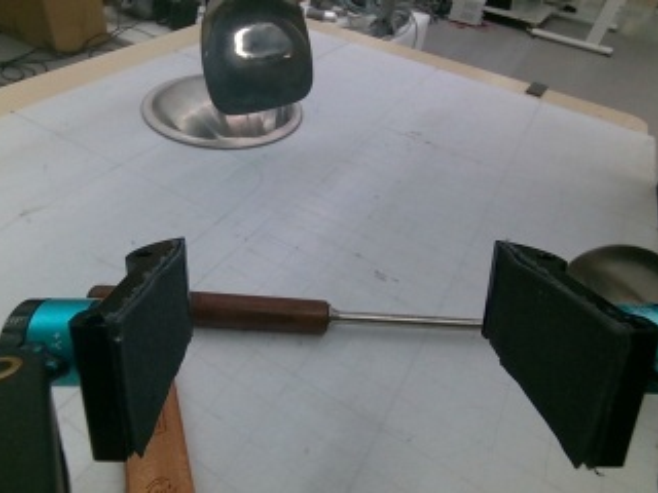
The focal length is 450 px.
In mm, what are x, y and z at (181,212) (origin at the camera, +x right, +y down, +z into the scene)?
(-100, -23, 296)

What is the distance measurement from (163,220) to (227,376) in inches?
4.92

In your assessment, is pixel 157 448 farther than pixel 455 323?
No

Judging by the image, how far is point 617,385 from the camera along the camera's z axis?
0.223 feet

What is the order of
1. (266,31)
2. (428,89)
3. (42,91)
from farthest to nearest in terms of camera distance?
(428,89), (42,91), (266,31)

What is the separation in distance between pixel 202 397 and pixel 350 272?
118mm

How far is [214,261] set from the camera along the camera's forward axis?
10.56 inches

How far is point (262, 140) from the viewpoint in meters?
0.37

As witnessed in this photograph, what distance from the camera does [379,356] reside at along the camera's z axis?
0.24m

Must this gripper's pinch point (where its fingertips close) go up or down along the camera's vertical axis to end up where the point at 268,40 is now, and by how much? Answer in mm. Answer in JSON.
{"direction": "up", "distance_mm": 140}

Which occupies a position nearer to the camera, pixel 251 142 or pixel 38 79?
pixel 251 142

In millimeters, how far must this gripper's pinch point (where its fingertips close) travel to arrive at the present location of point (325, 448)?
118

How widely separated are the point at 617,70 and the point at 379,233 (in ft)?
9.54

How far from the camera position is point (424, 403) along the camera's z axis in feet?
0.73

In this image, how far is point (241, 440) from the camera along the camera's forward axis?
192mm

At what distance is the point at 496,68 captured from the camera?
2.34m

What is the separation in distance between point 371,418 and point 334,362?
1.30 inches

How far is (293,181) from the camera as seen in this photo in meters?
0.34

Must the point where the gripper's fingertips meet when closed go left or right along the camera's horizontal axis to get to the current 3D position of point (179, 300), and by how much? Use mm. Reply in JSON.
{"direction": "left", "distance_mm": 33}

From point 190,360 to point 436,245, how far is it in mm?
181

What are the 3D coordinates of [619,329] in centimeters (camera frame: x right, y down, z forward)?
(4.2, 1.2, 6.8)

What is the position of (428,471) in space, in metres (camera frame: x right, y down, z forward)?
(0.043, 0.098, 0.198)

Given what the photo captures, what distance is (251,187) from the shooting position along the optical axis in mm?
329

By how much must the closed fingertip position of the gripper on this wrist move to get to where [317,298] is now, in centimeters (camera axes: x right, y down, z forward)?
(-0.8, 2.4, 14.7)

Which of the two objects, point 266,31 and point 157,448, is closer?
point 157,448

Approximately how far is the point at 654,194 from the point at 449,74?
26.0 centimetres

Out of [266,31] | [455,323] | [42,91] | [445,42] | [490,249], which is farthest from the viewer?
[445,42]
